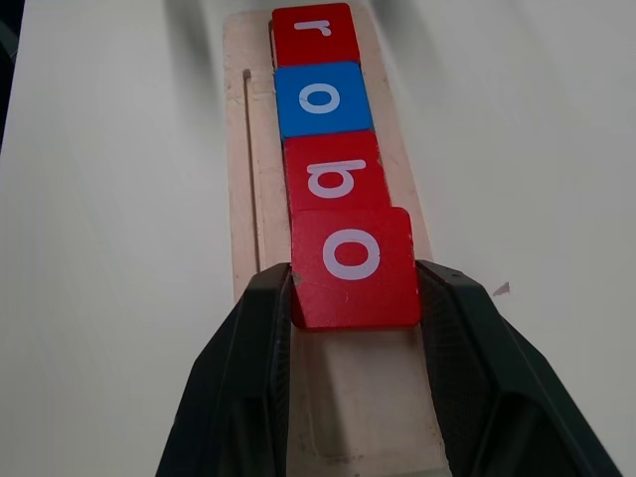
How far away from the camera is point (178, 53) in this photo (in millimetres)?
158

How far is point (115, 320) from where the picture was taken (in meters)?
0.119

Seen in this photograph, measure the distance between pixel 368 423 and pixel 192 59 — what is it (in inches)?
5.80

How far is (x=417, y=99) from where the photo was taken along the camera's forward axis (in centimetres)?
14.9

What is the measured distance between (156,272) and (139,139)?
0.173 feet

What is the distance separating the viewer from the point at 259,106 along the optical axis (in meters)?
0.140

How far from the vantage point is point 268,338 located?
0.217 ft

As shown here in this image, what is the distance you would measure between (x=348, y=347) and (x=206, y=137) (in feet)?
0.294

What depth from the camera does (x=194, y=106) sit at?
14.8 centimetres

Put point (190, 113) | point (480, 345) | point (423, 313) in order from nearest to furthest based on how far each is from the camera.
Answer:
point (480, 345) → point (423, 313) → point (190, 113)

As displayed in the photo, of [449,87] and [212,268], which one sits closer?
[212,268]

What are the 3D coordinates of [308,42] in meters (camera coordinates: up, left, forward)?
(0.074, 0.002, 0.146)

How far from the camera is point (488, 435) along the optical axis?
0.061 m

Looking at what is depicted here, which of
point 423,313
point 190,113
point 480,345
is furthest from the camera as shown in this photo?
point 190,113

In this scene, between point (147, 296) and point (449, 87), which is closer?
point (147, 296)

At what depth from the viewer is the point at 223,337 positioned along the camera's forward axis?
69 mm

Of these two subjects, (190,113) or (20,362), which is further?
(190,113)

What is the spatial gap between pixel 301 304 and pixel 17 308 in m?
0.095

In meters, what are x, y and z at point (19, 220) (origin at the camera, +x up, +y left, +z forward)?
(0.006, 0.101, 0.132)

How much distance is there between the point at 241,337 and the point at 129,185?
0.308ft

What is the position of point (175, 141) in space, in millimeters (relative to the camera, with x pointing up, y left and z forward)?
(36, 50, 142)

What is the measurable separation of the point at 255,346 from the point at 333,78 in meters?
0.107

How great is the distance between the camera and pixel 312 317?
0.293 feet
